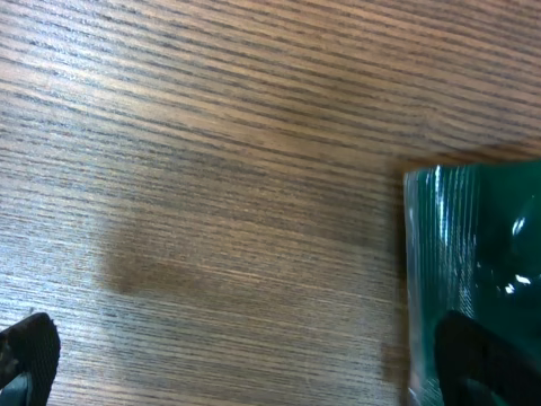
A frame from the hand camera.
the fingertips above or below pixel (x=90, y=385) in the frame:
above
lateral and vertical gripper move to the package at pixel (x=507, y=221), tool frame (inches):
3.0 to the right, 0.8 up
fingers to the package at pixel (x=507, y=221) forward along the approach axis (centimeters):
2.3
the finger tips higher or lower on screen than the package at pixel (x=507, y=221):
lower
